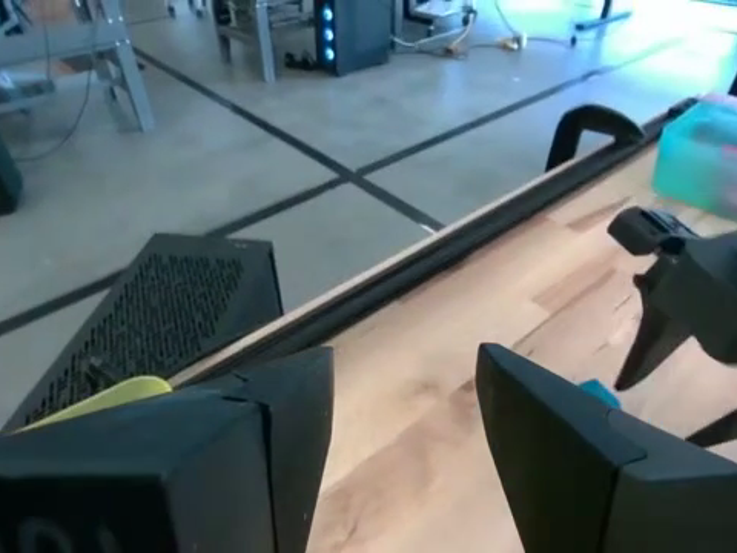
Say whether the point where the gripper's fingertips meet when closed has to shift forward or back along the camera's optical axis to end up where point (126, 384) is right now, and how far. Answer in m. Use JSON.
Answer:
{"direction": "forward", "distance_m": 0.166}

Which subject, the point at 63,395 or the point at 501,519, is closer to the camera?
the point at 501,519

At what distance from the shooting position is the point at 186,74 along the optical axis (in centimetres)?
362.6

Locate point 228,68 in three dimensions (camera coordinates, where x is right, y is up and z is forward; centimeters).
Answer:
(-106.1, 156.8, 372.6)

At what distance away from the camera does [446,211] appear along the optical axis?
215.3cm

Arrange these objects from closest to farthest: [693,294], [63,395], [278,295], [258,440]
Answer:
1. [258,440]
2. [693,294]
3. [63,395]
4. [278,295]

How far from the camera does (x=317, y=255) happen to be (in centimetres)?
191.8

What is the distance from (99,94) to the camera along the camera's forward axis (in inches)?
126.01

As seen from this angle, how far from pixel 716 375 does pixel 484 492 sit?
0.200 m

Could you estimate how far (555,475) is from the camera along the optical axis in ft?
0.236

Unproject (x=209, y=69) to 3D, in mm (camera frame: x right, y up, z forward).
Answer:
(-1194, 1549, 3703)

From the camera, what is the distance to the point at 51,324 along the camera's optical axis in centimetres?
164.9

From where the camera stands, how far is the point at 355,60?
355.2cm

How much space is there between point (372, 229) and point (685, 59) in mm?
3181

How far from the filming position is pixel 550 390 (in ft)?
0.263

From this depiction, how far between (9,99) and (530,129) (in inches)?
107.55

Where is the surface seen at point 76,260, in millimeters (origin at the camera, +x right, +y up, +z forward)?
(-1156, 64, 1928)

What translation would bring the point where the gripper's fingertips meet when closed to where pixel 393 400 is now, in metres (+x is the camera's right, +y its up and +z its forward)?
(0.010, -0.066, 0.236)

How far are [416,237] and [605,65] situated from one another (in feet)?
8.584

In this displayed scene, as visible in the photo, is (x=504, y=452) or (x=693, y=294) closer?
(x=504, y=452)

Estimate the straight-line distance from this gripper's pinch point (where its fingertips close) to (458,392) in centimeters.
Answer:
25.4

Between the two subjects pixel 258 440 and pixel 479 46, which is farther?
pixel 479 46

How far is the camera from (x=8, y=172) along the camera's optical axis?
7.238 ft

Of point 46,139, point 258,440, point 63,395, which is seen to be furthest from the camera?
point 46,139

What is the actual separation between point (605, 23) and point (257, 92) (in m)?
3.197

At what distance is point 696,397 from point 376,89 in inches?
127.63

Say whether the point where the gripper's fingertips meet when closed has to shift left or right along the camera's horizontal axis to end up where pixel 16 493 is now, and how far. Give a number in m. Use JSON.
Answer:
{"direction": "left", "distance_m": 0.033}
